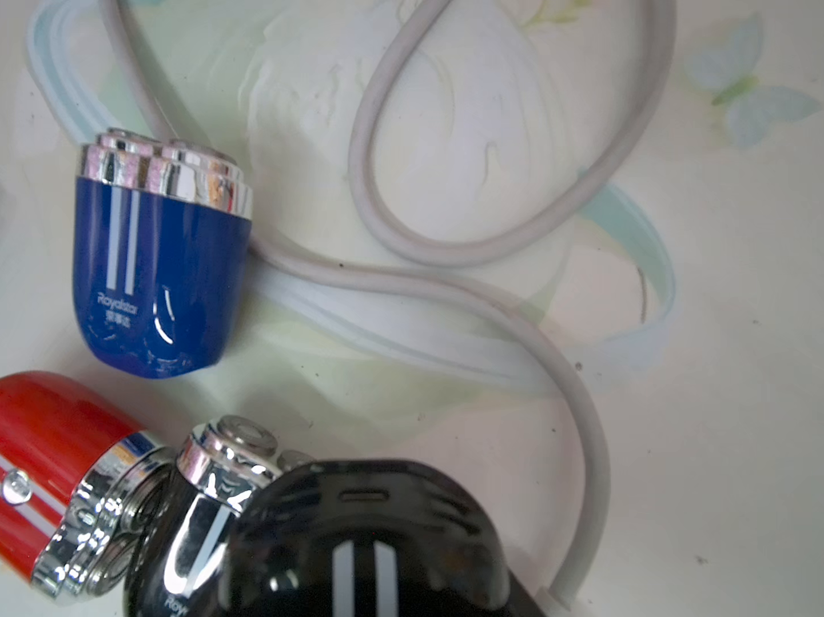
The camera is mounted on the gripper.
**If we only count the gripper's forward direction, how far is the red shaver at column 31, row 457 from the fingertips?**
~3.2 centimeters

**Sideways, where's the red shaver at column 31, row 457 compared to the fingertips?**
left: 10.6 centimeters

